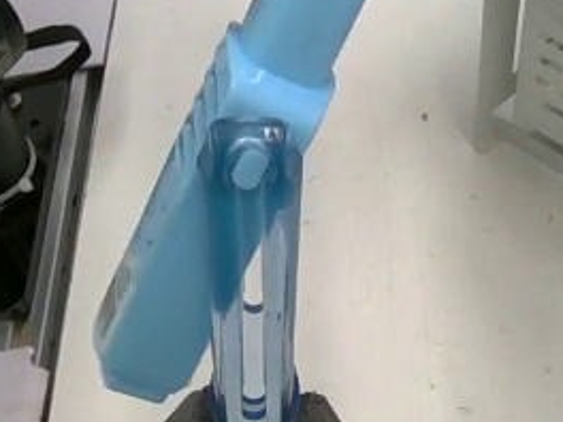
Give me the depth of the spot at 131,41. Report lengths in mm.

609

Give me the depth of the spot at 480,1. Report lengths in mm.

584

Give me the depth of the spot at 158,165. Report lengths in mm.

520

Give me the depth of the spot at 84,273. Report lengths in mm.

468

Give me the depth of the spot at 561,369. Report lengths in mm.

387

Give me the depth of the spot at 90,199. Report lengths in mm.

508

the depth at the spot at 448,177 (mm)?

480

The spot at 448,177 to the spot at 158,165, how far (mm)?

175

